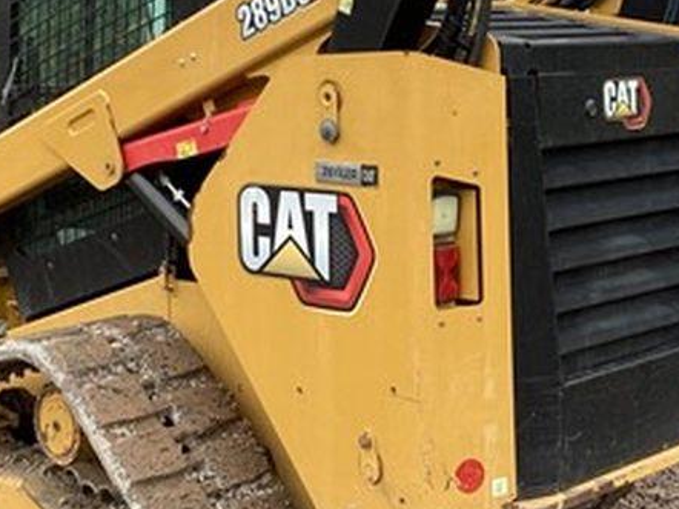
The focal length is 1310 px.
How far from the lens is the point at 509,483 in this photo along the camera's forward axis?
3057 millimetres

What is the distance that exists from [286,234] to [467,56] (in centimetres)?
62

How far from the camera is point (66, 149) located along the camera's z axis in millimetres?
3772

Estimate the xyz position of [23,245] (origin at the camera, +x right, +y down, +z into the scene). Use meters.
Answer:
(-1.03, -0.03, 4.28)

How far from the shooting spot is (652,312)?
135 inches

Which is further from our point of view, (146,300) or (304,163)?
(146,300)

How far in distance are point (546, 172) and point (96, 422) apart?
4.18ft

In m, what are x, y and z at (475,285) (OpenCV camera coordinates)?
(0.31, 0.07, 2.98)

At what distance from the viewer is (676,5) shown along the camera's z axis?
366 centimetres

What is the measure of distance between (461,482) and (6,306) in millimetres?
2116

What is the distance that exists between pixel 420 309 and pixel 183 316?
988 mm

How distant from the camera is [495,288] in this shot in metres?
2.99

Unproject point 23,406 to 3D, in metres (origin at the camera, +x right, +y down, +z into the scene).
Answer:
(-1.00, 0.48, 4.22)

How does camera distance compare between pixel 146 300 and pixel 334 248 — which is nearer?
pixel 334 248

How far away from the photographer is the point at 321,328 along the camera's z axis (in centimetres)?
312

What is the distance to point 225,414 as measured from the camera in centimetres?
344

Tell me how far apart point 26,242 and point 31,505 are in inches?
35.7

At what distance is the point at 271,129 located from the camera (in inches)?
126

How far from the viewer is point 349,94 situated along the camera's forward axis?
2.99 m

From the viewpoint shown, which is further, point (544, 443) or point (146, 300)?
point (146, 300)

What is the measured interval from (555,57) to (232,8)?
2.67 feet
